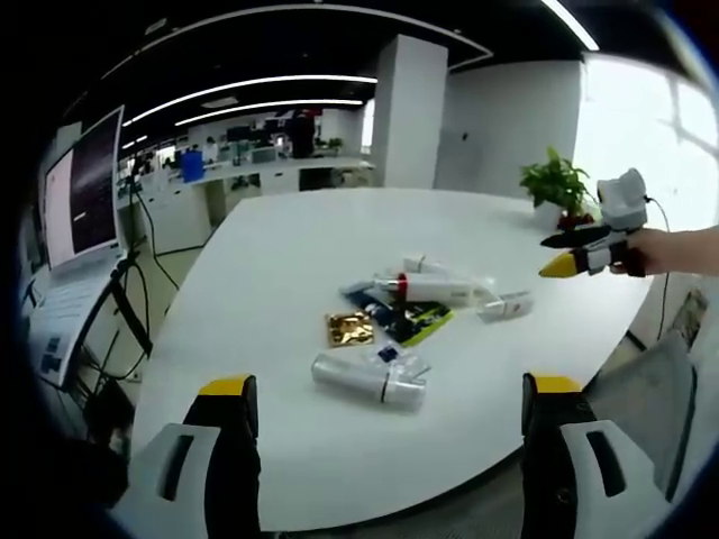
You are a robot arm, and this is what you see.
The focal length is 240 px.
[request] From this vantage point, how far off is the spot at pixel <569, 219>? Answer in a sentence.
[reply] Seen from the camera, the spot at pixel <569, 219> lies at a depth of 0.844 m.
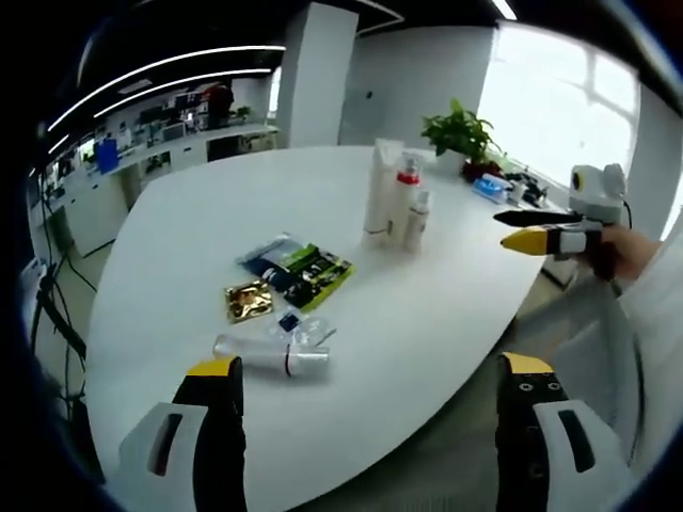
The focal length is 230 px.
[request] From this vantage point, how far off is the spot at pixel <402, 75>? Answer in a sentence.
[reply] Seen from the camera, the spot at pixel <402, 75> lies at a depth of 2.148 m.
